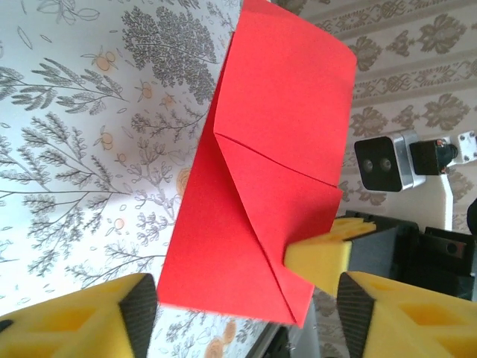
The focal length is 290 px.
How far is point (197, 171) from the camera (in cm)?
16.6
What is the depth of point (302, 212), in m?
0.184
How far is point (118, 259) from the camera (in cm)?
23.3
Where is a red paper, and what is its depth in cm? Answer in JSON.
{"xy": [262, 193], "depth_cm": 17.5}
